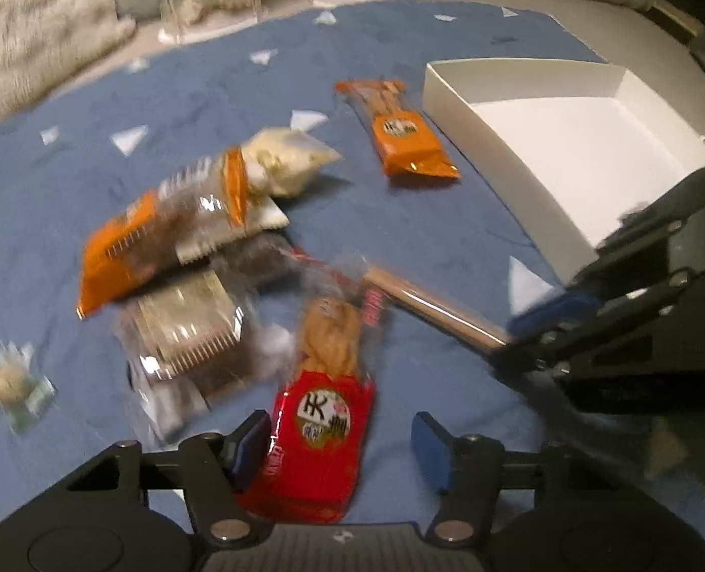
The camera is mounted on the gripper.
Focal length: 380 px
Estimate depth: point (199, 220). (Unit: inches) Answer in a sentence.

Point (199, 220) lies at roughly 7.3 inches from the camera.

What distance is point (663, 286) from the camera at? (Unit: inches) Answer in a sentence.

The camera sees point (663, 286) at a depth of 3.6 inches.

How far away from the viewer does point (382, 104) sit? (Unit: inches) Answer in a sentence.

The camera sees point (382, 104) at a depth of 11.7 inches.

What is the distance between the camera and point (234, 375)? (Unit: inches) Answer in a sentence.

Point (234, 375) sits 7.0 inches from the camera.

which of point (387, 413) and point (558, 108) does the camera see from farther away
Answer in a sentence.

From the camera's viewpoint, the farther of point (387, 413) and point (558, 108) is point (558, 108).

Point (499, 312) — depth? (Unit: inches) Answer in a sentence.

In this image, the depth of point (499, 312) is roughly 8.5 inches.

